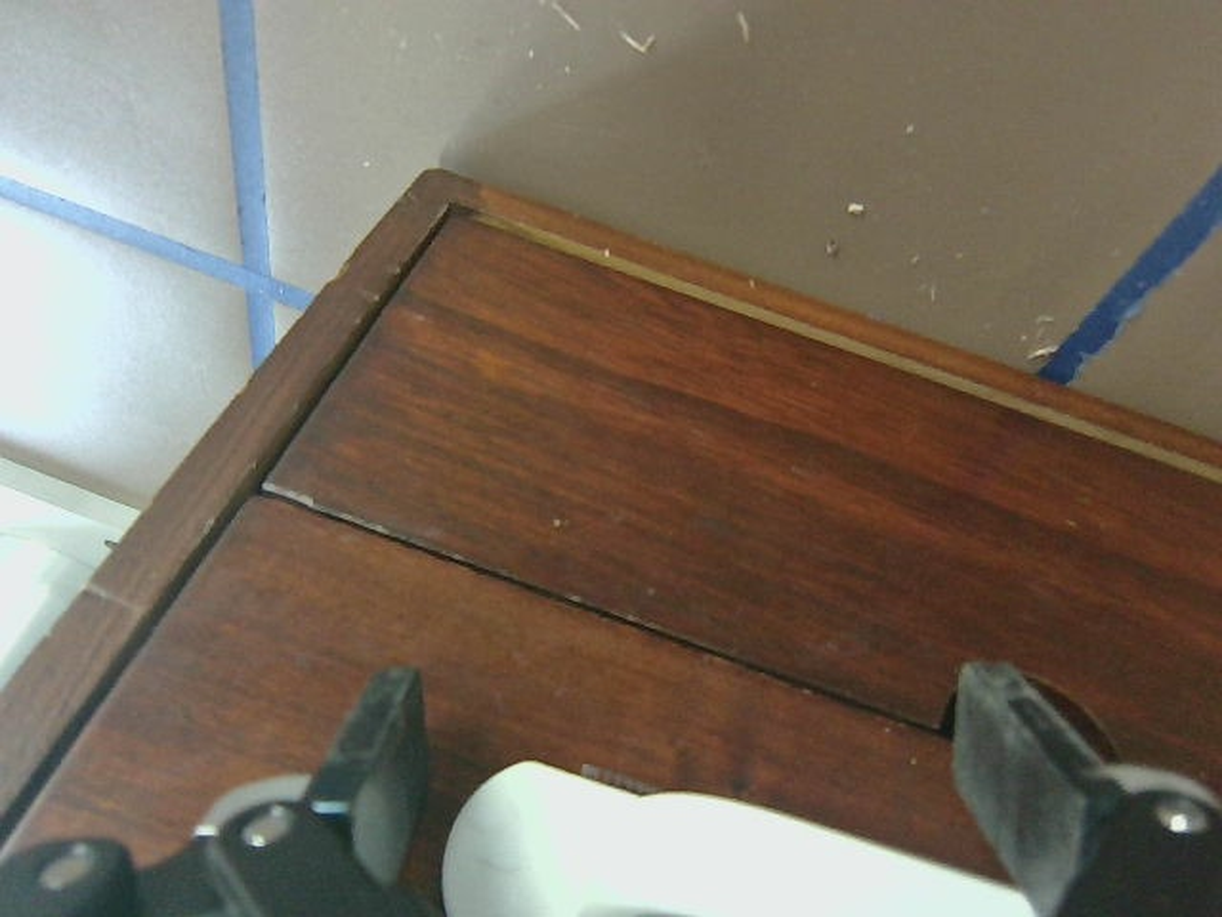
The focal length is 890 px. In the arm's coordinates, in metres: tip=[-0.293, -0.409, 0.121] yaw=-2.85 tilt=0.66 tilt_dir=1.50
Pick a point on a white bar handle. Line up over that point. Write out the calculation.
White bar handle: pixel (707, 862)
Spot straight below the gripper: (794, 269)
Offset right in the picture: about 0.010 m (as if seen from straight overhead; perspective puts the point's pixel left of the landing spot)
Offset up in the picture: about -0.012 m
Picture right, in the arm's axes = (cos(yaw), sin(yaw)) = (cos(-2.85), sin(-2.85)) = (-0.958, -0.287)
Picture up, in the arm's axes = (-sin(yaw), cos(yaw)) = (0.287, -0.958)
Move = offset right * picture right + offset up * picture up = 0.010 * (-0.958, -0.287) + (-0.012) * (0.287, -0.958) = (-0.013, 0.009) m
Goal = tip + move = (-0.293, -0.409) + (-0.013, 0.009) = (-0.306, -0.400) m
Distance to move = sqrt((-0.013)^2 + 0.009^2) = 0.016 m
Lined up already (within 0.02 m)? 0.016 < 0.02, so yes
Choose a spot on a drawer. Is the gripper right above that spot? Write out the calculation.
Drawer: pixel (344, 631)
Spot straight below the gripper: (794, 269)
Offset right in the picture: about -0.059 m
Offset up in the picture: about 0.007 m (as if seen from straight overhead; perspective puts the point's pixel below the landing spot)
Picture right, in the arm's axes = (cos(yaw), sin(yaw)) = (cos(-2.85), sin(-2.85)) = (-0.958, -0.287)
Picture up, in the arm's axes = (-sin(yaw), cos(yaw)) = (0.287, -0.958)
Move = offset right * picture right + offset up * picture up = -0.059 * (-0.958, -0.287) + 0.007 * (0.287, -0.958) = (0.059, 0.010) m
Goal = tip + move = (-0.293, -0.409) + (0.059, 0.010) = (-0.234, -0.399) m
Distance to move = sqrt(0.059^2 + 0.010^2) = 0.060 m
Lined up (within 0.02 m)? 0.060 >= 0.02, so no
